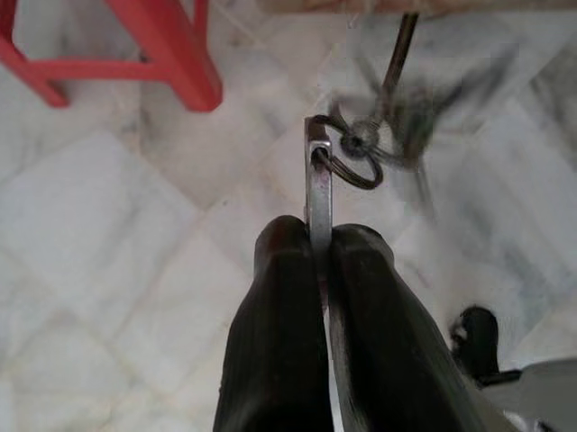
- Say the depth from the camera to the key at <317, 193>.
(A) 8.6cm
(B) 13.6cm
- A
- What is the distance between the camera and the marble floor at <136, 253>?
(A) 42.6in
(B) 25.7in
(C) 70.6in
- B
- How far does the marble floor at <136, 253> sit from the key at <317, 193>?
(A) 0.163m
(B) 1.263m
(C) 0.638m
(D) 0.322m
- C
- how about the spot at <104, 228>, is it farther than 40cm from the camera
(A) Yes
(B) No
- A
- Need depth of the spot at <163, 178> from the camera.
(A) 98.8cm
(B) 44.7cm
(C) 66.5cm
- C
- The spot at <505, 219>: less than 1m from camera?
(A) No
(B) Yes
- B
